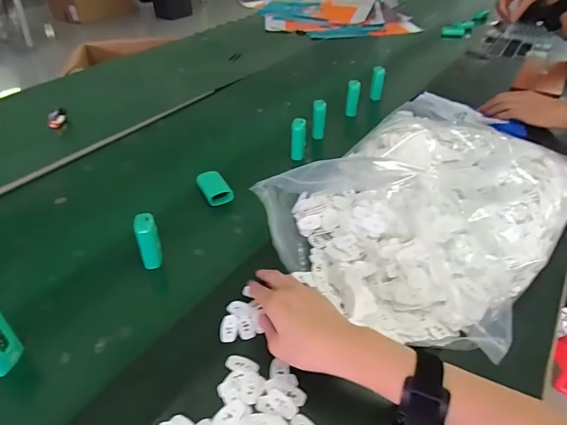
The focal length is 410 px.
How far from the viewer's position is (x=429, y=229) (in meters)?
0.512

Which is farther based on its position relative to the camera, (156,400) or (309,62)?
(309,62)

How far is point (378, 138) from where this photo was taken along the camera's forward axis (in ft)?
2.132

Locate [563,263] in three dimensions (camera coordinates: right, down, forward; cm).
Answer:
(35.5, 6.5, 52.0)

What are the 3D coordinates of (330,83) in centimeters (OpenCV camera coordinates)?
(11.5, -31.6, 100.3)

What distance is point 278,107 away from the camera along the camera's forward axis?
885 millimetres

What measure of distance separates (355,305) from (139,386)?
0.755ft

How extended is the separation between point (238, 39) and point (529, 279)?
1.011 m

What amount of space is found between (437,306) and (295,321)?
17.3cm

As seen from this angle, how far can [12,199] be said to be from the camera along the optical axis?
610mm

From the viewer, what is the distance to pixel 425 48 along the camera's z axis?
49.77 inches

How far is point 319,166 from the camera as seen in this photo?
0.541m

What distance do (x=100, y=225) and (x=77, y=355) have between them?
0.660ft

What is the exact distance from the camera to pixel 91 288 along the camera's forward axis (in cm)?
51.8

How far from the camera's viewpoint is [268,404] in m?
0.380

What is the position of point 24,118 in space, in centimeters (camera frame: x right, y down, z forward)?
(-49.4, -17.8, 78.2)

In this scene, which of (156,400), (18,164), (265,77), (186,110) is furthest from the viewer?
(265,77)

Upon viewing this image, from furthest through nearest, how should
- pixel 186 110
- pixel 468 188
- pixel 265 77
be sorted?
pixel 265 77 → pixel 186 110 → pixel 468 188

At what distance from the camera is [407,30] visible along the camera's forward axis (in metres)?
1.315

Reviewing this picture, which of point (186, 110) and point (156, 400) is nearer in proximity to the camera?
point (156, 400)

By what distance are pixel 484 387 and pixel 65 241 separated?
521mm

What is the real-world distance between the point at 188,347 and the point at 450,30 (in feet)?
4.225
